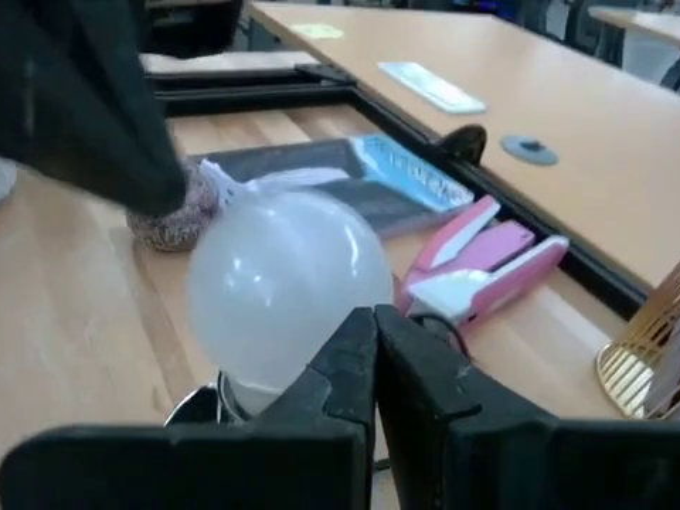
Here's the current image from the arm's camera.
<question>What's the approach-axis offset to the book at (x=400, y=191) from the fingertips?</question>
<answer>30.1 cm</answer>
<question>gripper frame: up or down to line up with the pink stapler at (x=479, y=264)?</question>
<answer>down</answer>
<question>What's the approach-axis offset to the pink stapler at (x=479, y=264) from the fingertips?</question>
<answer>19.5 cm</answer>
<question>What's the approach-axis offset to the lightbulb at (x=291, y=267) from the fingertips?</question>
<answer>1.5 cm</answer>
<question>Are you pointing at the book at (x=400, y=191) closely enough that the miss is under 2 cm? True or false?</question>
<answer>false</answer>
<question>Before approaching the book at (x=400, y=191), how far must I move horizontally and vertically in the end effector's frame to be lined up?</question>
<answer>4.7 cm to the right, 3.6 cm down</answer>
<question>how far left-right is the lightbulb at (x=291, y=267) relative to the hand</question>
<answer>2.2 cm to the left</answer>
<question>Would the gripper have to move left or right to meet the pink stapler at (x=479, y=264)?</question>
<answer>right</answer>
